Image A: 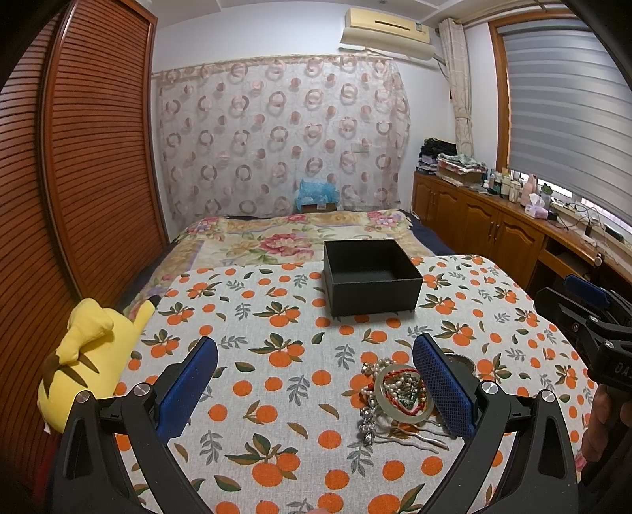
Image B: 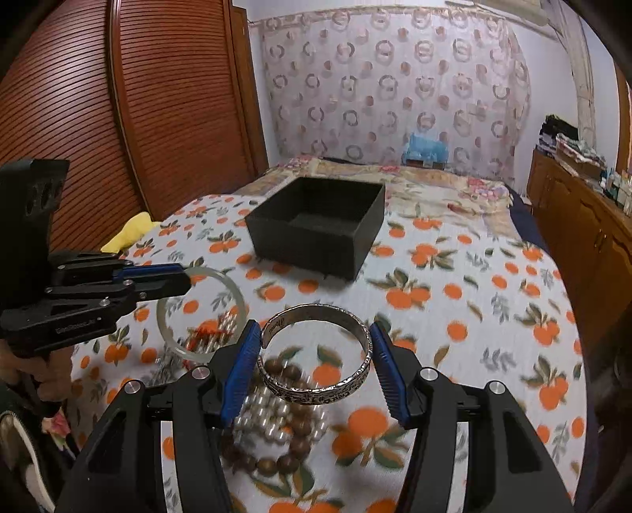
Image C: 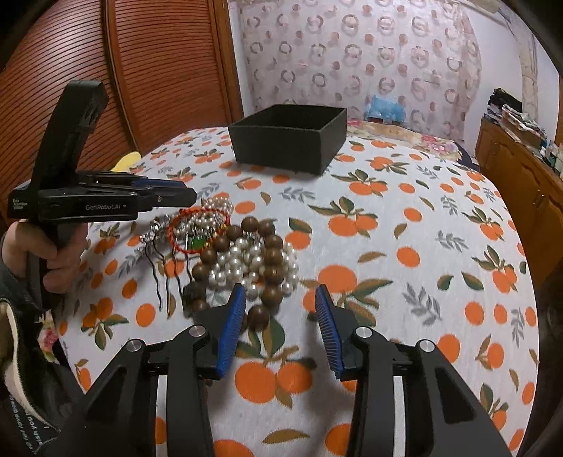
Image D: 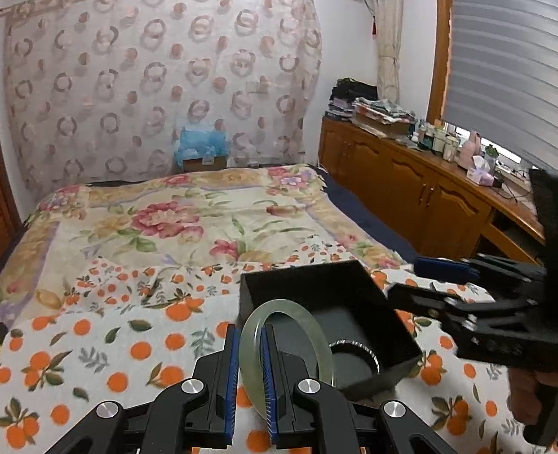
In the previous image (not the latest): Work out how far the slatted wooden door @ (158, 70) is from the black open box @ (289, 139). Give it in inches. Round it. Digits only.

40

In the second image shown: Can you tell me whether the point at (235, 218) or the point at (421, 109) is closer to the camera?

point at (235, 218)

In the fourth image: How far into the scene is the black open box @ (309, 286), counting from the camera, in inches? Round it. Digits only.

11

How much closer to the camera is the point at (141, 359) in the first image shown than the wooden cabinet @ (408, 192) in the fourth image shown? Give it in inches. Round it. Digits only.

49

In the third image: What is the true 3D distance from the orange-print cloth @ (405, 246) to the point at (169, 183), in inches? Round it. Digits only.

9

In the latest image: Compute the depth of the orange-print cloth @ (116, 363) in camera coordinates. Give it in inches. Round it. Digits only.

8

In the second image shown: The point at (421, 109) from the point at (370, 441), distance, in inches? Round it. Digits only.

83

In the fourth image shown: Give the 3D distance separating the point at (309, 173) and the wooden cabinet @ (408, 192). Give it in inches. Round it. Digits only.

24

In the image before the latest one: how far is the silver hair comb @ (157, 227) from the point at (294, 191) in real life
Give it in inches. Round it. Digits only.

6

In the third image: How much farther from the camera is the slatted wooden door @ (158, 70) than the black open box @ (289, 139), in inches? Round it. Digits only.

18

